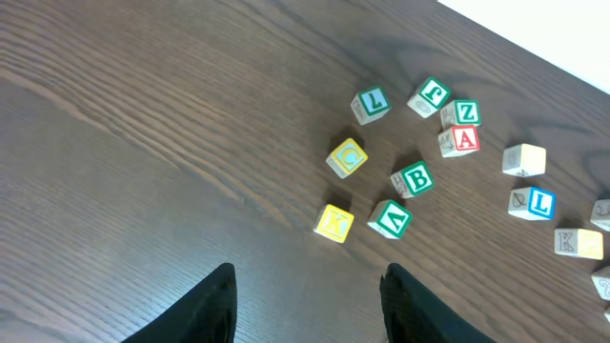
### State the lateral offset of the green-faced cube seen at (426, 101) with respect to the gripper tips.
13.4cm to the right

### Quick one: lateral offset from the jaws to the pale cube seen at (524, 158)?
24.7cm to the right

### How far forward must the end effector still travel before its fingertips come level with the red-faced cube seen at (458, 139)?
25.3cm

